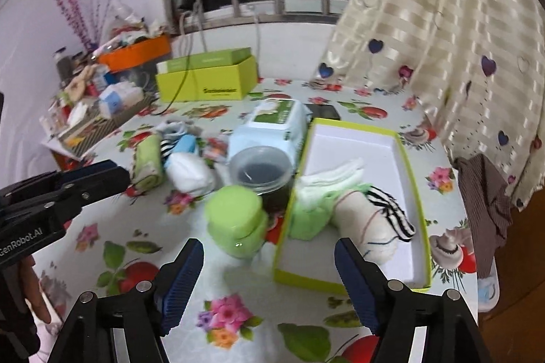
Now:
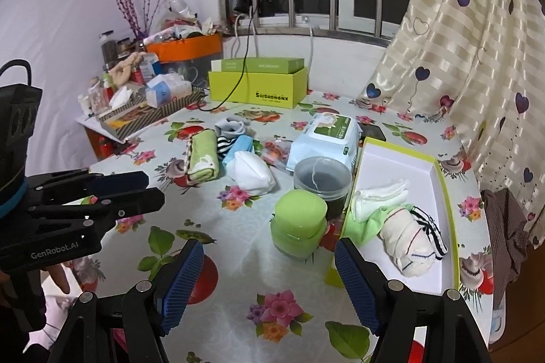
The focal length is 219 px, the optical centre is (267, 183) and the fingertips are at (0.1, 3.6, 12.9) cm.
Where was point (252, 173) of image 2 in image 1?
[187, 174]
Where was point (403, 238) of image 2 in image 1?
[356, 224]
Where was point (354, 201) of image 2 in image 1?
[298, 189]
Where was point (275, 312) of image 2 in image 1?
[223, 318]
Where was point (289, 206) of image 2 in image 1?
[218, 205]
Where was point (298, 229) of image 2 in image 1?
[231, 227]
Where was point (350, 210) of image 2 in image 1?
[296, 200]
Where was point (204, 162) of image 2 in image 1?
[147, 169]
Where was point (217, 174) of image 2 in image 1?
[162, 179]
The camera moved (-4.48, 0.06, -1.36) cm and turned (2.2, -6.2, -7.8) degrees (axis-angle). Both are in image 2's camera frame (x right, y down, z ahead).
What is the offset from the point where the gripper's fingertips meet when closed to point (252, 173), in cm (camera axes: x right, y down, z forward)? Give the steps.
In image 1: (187, 174)
Lens distortion: too large to triangulate
Depth by eye: about 27.4 cm
Right of the camera = (x - centre x) * depth / focal length = (252 - 267) * 27.4 / 219 = -1.9 cm
Down from the camera = (y - centre y) * depth / focal length = (173 - 183) * 27.4 / 219 = -1.3 cm
Offset = (right, down, depth) - fingertips = (-1.9, -1.3, 27.4) - (0.1, 3.6, 12.9) = (-2.0, -4.9, 14.5) cm
Would the fingertips close on that exact spot? no
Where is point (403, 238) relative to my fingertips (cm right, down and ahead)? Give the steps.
In image 1: (356, 224)
Lens distortion: too large to triangulate
Depth by eye: about 18.8 cm
Right of the camera: about 13.9 cm
Down from the camera: about 5.6 cm
Offset = (right, down, depth) - fingertips = (13.9, 5.6, 18.8) - (0.1, 3.6, 12.9) = (13.8, 2.0, 5.9) cm
Would the fingertips close on that exact spot? no
